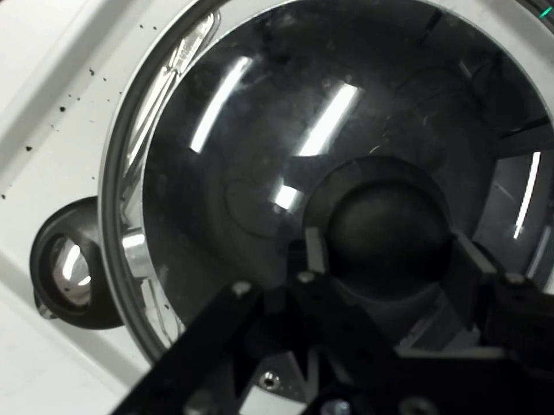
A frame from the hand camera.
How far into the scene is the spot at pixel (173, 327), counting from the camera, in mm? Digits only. 218
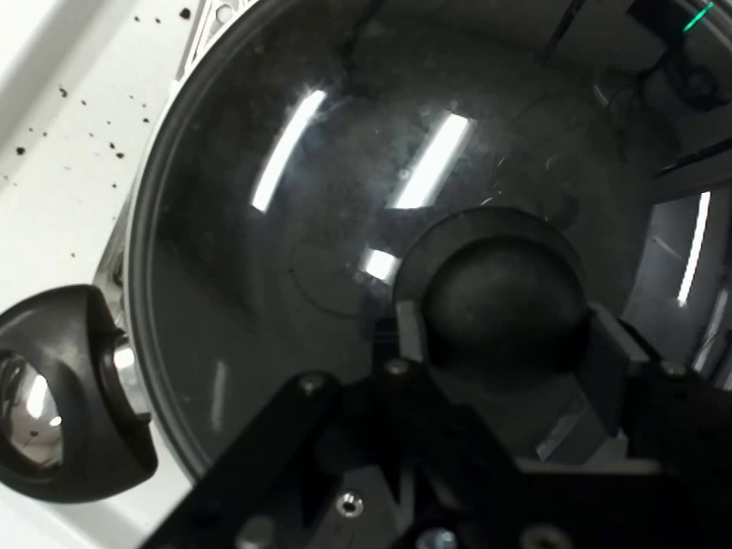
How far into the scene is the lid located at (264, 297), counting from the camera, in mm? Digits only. 217
